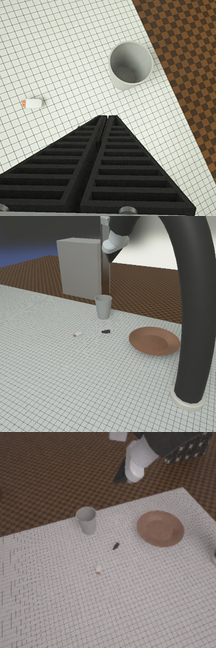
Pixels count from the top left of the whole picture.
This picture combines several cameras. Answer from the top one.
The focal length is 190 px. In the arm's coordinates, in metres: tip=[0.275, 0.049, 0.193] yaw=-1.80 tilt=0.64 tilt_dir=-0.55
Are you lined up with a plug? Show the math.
Plug: pixel (32, 103)
Where the gripper would land if lowered vertically: (99, 128)
Error right in the picture: about -0.130 m
Error up in the picture: about 0.047 m
Picture right, in the arm's axes = (cos(yaw), sin(yaw)) = (cos(-1.80), sin(-1.80)) = (-0.227, -0.974)
Picture up, in the arm's axes = (-sin(yaw), cos(yaw)) = (0.974, -0.227)
Move = error right * picture right + error up * picture up = -0.130 * (-0.227, -0.974) + 0.047 * (0.974, -0.227) = (0.075, 0.116) m
Target = tip + move = (0.275, 0.049) + (0.075, 0.116) = (0.350, 0.165) m
Distance to move = sqrt(0.075^2 + 0.116^2) = 0.138 m
Lined up (within 0.02 m)? 0.138 >= 0.02, so no
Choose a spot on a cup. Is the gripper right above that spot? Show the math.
Cup: pixel (129, 65)
Where the gripper would land if lowered vertically: (99, 128)
Error right in the picture: about 0.059 m
Error up in the picture: about 0.137 m
Picture right, in the arm's axes = (cos(yaw), sin(yaw)) = (cos(-1.80), sin(-1.80)) = (-0.227, -0.974)
Picture up, in the arm's axes = (-sin(yaw), cos(yaw)) = (0.974, -0.227)
Move = error right * picture right + error up * picture up = 0.059 * (-0.227, -0.974) + 0.137 * (0.974, -0.227) = (0.120, -0.089) m
Target = tip + move = (0.275, 0.049) + (0.120, -0.089) = (0.395, -0.040) m
Distance to move = sqrt(0.120^2 + (-0.089)^2) = 0.149 m
Lined up (within 0.02 m)? 0.149 >= 0.02, so no
